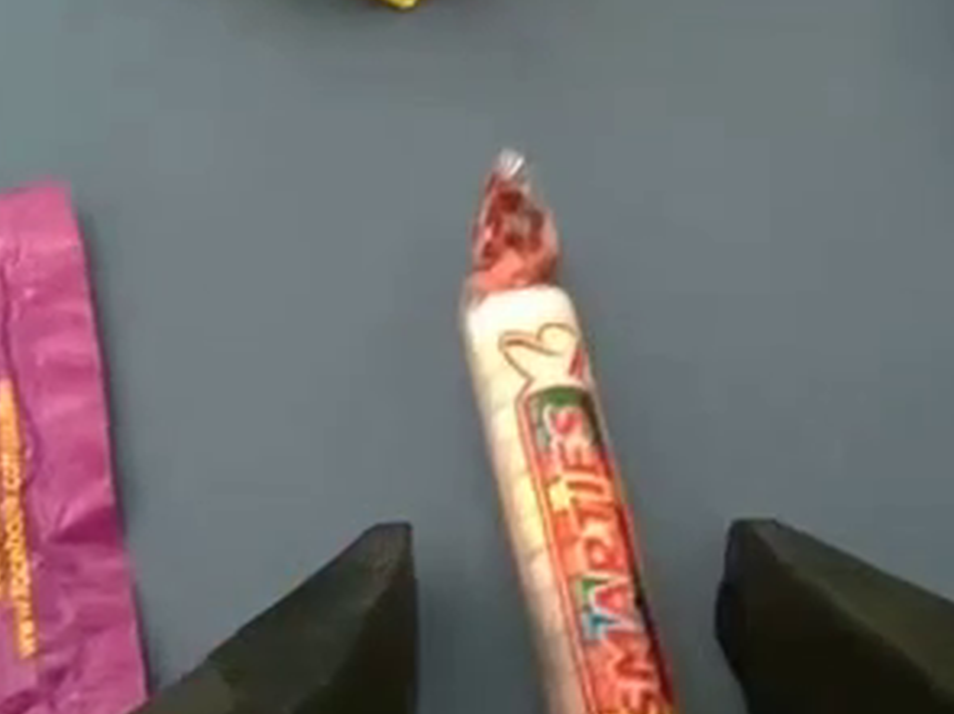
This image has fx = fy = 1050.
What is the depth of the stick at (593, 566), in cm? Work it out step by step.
Physical size ≈ 1.1 cm
Edges: (522, 584), (639, 555)
Apparent size = sqrt((639 - 522)^2 + (584 - 555)^2) = 121 px
Depth = focal length * physical size / apparent size = 1050 * 1.1 / 121 = 9.5 cm
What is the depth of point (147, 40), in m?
0.14
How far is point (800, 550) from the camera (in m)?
0.09
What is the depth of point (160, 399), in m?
0.12
